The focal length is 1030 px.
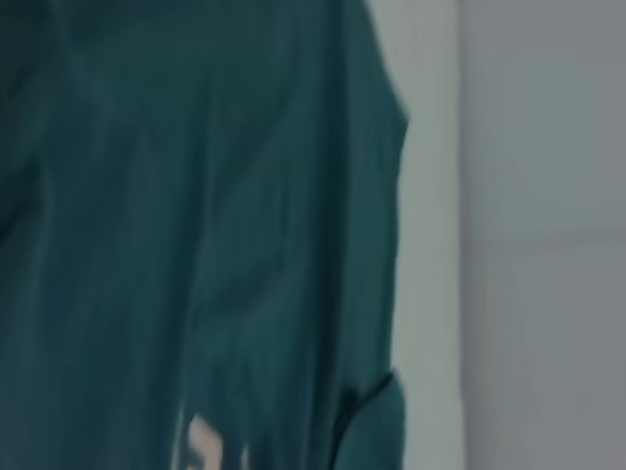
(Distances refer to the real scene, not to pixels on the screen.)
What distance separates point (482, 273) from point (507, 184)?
11.4 cm

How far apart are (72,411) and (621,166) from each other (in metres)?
0.956

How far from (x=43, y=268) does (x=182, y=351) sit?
0.125 m

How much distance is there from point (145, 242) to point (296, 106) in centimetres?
24.1

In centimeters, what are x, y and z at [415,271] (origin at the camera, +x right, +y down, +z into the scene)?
(8.8, 3.2, 89.0)

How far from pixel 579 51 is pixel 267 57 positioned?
0.779m

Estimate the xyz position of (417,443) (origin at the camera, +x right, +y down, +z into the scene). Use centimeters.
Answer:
(8.3, 16.5, 81.8)

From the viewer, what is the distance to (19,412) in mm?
266

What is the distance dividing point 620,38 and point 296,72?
0.742 metres

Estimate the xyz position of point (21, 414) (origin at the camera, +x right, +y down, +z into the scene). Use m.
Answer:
(-0.077, 0.047, 0.269)

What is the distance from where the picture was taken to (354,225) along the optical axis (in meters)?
0.676

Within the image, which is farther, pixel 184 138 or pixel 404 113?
pixel 404 113

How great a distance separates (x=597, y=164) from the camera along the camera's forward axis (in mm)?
1170

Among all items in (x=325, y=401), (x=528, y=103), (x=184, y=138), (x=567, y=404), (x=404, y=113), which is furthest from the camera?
(x=528, y=103)

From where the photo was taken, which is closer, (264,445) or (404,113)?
(264,445)

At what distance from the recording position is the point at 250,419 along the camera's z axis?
461 mm

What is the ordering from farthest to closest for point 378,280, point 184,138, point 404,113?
point 404,113 > point 378,280 > point 184,138

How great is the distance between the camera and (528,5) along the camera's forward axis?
1.308 meters

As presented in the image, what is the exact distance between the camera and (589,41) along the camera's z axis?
125.3 cm

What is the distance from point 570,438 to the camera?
1.029 m

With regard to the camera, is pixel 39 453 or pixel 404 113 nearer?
pixel 39 453

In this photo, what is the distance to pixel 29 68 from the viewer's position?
0.287 m

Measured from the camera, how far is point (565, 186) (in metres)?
1.170
